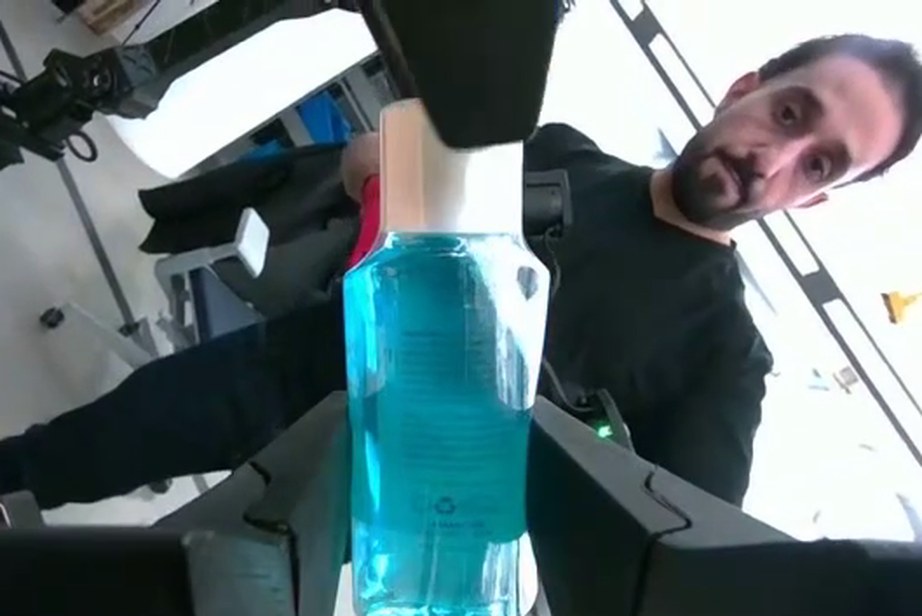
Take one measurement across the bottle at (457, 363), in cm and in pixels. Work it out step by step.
Actual size ≈ 3.6 cm
Opposite edges: (348, 362), (539, 365)
Apparent size = √((539 - 348)² + (365 - 362)²) = 191 px
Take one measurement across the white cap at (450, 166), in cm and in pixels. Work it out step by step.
Actual size ≈ 2.5 cm
Opposite edges: (380, 166), (522, 166)
Apparent size = 522 - 380 = 142 px
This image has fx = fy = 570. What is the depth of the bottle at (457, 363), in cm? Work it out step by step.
Distance = focal length · actual size / apparent size = 570 · 3.6 / 191 = 10.7 cm
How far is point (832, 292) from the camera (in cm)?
230.7
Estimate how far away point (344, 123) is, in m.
3.684
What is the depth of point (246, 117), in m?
3.188
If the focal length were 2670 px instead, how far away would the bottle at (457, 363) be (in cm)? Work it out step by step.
Distance = focal length · actual size / apparent size = 2670 · 3.6 / 191 = 50.3 cm
